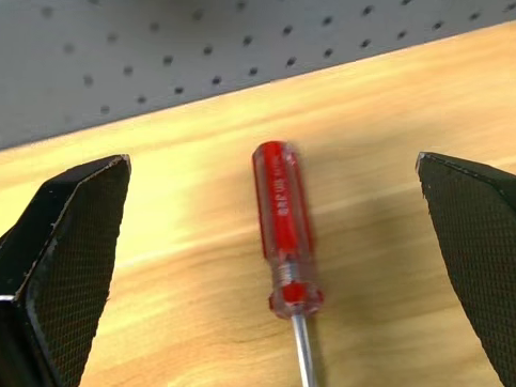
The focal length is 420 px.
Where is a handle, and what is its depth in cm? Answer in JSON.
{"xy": [283, 220], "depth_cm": 19.3}
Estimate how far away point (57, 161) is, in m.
0.262
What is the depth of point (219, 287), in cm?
19.2
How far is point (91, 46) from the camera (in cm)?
24.8
